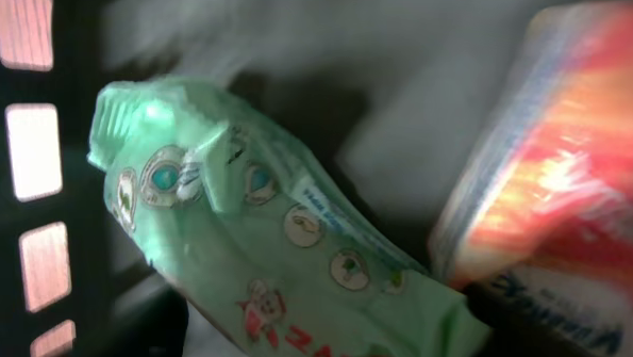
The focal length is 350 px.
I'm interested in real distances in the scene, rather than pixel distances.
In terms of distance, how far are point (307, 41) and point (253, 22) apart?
0.67 inches

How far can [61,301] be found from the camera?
11.0 centimetres

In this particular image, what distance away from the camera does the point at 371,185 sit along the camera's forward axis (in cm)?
10.5

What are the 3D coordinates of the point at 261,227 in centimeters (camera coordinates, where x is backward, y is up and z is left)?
(-8.6, -1.2, 1.4)

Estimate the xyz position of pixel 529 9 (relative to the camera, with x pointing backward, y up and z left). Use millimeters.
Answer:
(-86, 43, -54)

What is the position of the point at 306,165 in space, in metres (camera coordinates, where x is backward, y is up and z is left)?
(-0.095, 0.003, 0.003)

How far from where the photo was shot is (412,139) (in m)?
0.10

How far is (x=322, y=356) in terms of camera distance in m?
0.08

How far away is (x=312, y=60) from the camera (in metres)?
0.10

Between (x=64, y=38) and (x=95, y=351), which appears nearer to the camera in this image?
(x=95, y=351)

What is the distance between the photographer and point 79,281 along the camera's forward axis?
0.12 metres

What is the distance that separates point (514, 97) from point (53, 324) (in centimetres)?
15.1

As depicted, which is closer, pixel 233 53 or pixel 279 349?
pixel 279 349

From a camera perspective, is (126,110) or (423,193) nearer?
(126,110)

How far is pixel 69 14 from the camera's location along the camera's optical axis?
9.6 centimetres

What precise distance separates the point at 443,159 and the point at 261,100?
0.185ft

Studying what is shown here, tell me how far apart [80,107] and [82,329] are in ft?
0.25

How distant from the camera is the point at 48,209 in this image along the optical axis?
0.10 m

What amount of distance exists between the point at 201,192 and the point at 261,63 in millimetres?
47

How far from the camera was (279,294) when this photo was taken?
3.23 inches

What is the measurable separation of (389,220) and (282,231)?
36 millimetres
